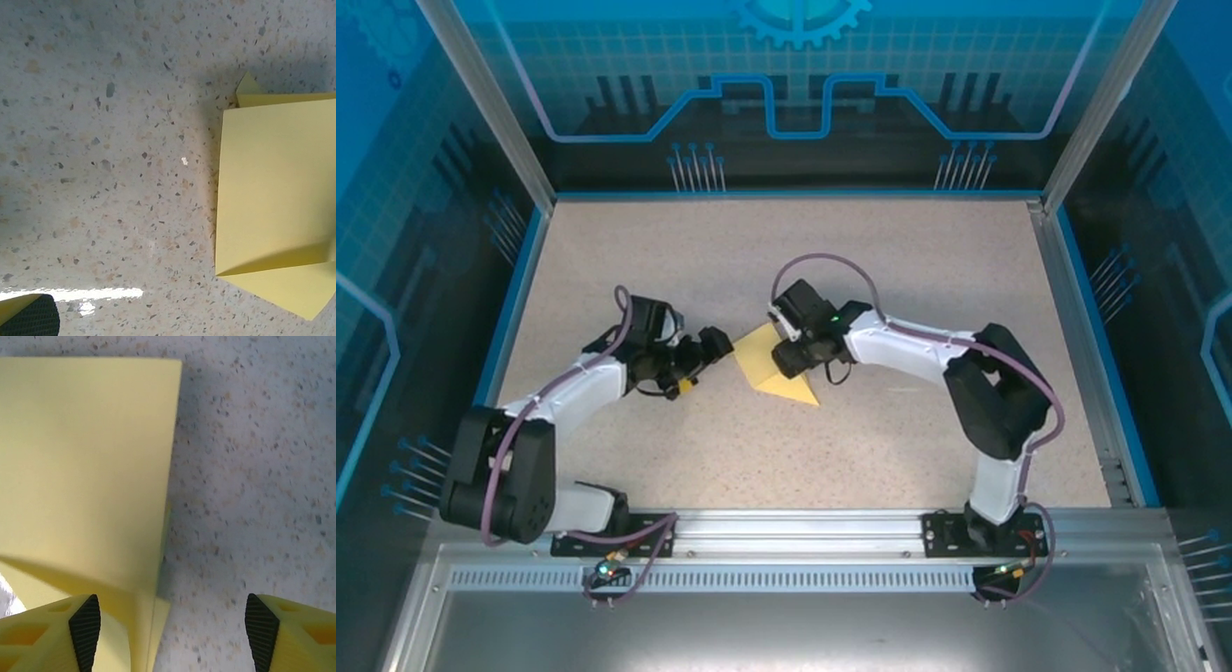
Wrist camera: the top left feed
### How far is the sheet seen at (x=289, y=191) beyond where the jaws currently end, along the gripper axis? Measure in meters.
0.091 m forward.

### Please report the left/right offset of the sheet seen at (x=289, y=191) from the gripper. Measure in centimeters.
It's 4.5 cm right.

